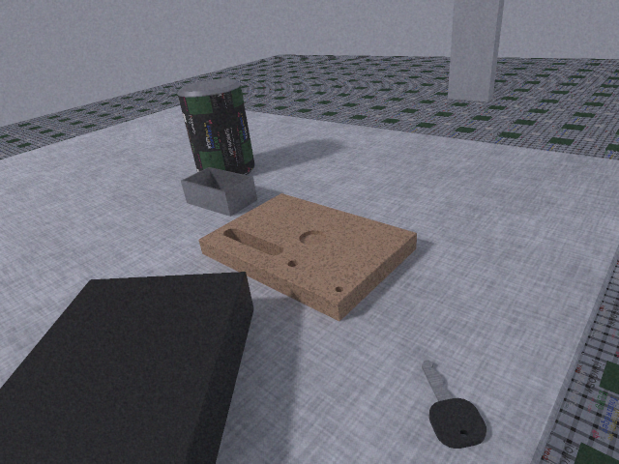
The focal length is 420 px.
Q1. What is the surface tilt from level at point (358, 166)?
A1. 0°

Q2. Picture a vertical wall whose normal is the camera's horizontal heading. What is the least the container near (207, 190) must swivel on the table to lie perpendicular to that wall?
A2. 50°

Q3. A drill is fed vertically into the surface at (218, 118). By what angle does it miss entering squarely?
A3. 90°

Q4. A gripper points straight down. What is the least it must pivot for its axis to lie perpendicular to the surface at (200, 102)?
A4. 90°

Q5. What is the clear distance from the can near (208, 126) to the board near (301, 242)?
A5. 10.3 cm

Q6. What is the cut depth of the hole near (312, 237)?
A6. 0.4 cm

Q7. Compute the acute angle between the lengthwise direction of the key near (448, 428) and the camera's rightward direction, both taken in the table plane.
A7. 82°

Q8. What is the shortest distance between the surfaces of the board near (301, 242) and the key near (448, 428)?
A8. 6.3 cm

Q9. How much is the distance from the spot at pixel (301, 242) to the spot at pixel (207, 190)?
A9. 14.1 cm

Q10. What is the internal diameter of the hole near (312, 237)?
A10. 2.3 cm

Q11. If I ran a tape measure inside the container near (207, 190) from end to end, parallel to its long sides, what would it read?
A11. 6.7 cm

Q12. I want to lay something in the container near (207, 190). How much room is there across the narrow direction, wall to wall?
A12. 3.7 cm

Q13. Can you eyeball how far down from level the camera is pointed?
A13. 30°

